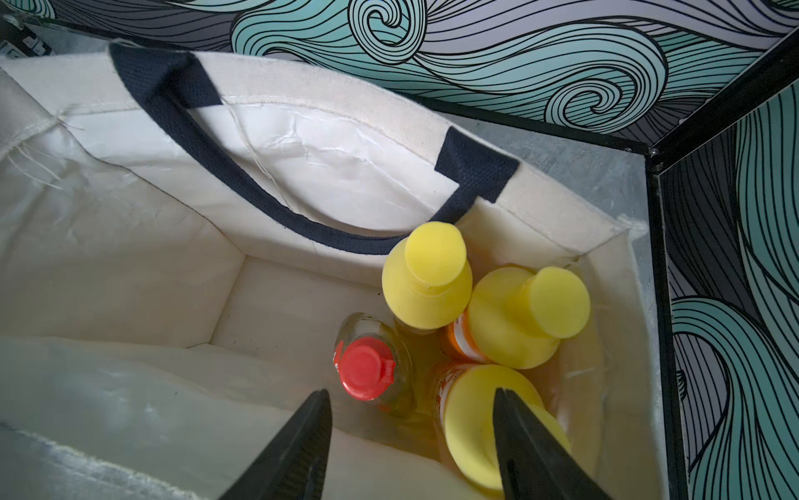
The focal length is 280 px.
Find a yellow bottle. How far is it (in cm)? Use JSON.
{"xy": [528, 309], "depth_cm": 11.8}
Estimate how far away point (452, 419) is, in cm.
13.2
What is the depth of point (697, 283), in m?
0.386
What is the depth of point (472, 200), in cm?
14.7
